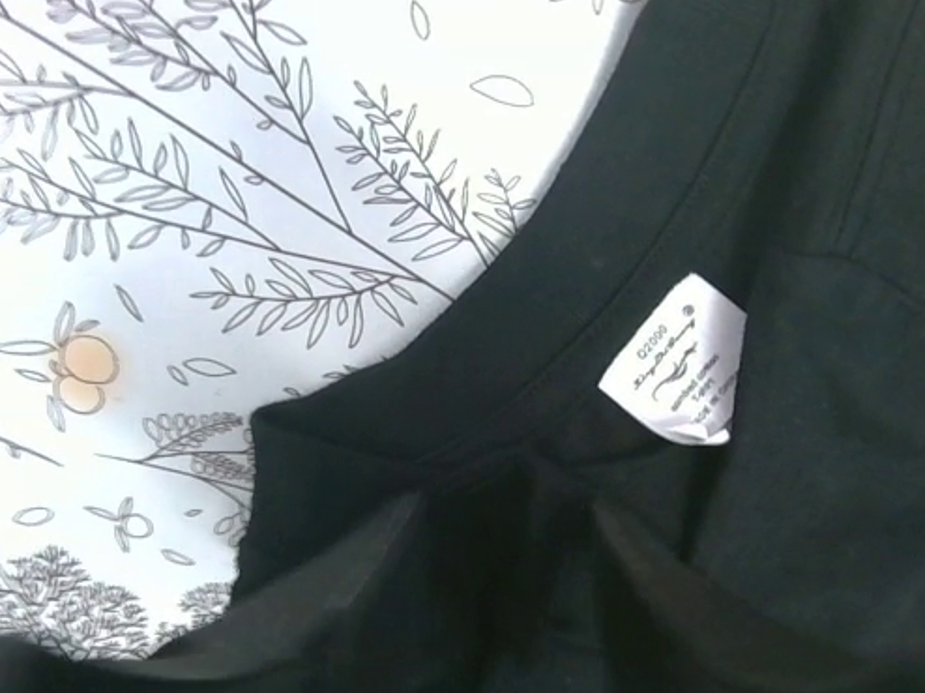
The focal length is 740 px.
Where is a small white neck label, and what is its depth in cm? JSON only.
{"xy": [671, 377], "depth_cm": 14.8}
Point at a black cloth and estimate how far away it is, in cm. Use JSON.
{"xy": [875, 152], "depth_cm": 13.7}
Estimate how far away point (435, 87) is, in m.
0.129
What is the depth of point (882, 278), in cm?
14.7
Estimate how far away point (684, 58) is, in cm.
13.0
